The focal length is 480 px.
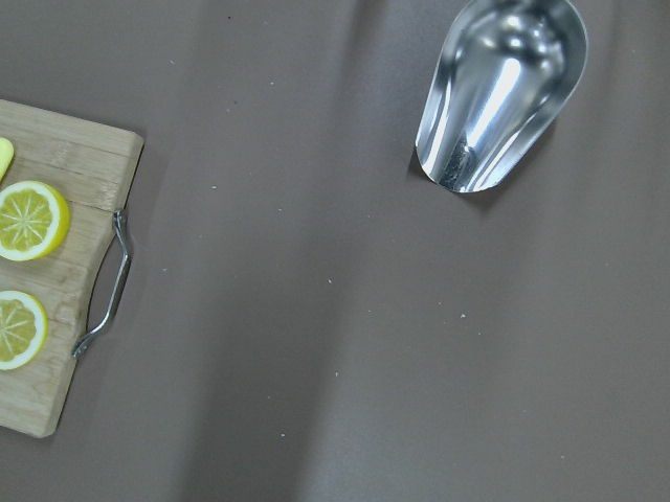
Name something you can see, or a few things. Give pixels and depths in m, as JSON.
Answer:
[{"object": "metal scoop", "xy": [501, 88], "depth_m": 0.362}]

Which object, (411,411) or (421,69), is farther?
(421,69)

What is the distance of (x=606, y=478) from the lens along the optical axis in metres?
0.35

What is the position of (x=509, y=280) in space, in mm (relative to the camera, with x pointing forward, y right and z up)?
(364, 131, -24)

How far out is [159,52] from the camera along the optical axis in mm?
397

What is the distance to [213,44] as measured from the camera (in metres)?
0.40

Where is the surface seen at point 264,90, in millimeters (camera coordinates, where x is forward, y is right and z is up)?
(389, -57, 128)

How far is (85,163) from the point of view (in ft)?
1.22

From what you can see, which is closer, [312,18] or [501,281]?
[501,281]

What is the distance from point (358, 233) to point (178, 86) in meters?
0.19

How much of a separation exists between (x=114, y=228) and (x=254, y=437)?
192 millimetres

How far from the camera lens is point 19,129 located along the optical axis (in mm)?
380

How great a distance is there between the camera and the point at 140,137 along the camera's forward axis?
1.252ft

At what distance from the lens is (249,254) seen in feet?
1.24

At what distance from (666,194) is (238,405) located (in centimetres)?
36.1

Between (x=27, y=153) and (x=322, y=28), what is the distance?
0.25 meters

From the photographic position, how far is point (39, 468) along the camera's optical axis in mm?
369
